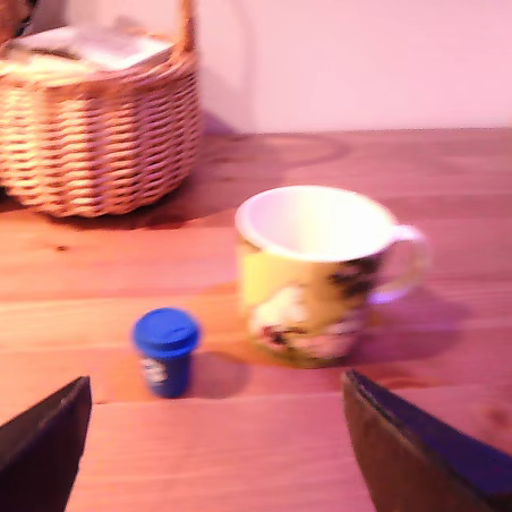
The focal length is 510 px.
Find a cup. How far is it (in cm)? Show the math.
Pixel: (315, 242)
Endpoints: (239, 279), (424, 270)
Apparent size = √((424 − 239)² + (279 − 270)²) = 185 px
Actual size ≈ 11.0 cm
Distance = focal length × actual size / apparent size = 510 × 11.0 / 185 = 30.3 cm
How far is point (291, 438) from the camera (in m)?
0.26
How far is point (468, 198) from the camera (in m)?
0.47
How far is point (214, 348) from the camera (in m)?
0.31
